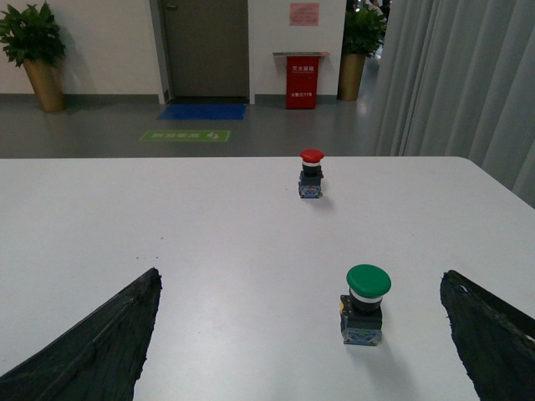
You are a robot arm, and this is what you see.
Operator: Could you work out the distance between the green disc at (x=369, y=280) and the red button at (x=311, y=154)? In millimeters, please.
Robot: Approx. 286 millimeters.
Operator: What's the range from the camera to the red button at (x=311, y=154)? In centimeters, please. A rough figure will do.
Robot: Approx. 52 centimeters.
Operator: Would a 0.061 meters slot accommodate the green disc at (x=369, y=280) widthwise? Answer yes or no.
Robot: Yes.
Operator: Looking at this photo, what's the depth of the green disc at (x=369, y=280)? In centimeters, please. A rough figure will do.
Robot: Approx. 27 centimeters.
